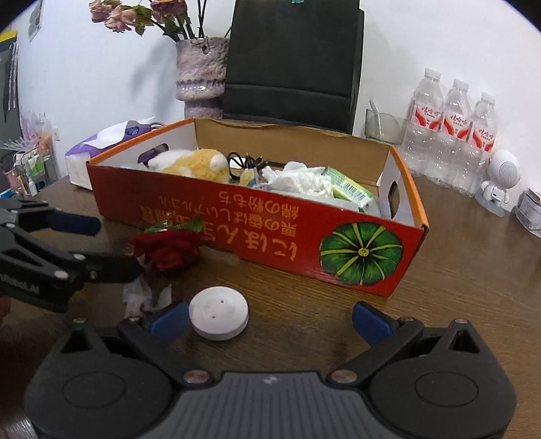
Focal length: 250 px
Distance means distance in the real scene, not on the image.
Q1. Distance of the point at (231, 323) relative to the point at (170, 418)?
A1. roughly 11.5 centimeters

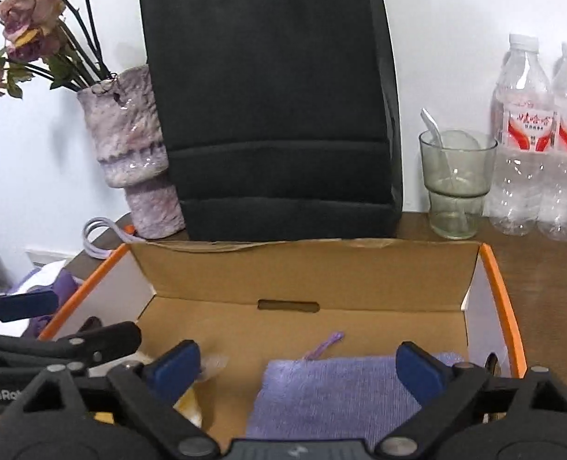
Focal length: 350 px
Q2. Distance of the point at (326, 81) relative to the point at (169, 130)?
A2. roughly 19.1 centimeters

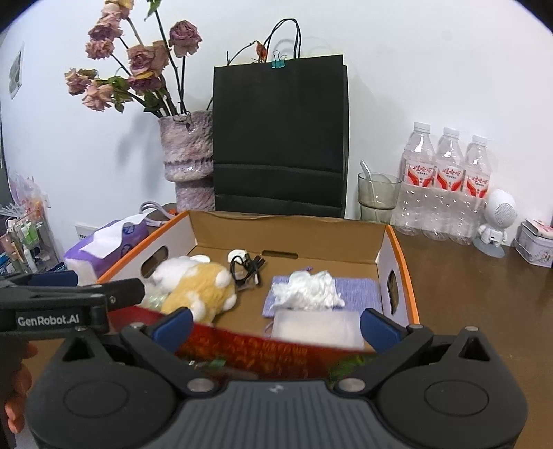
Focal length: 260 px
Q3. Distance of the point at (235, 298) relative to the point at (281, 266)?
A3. roughly 11.2 centimeters

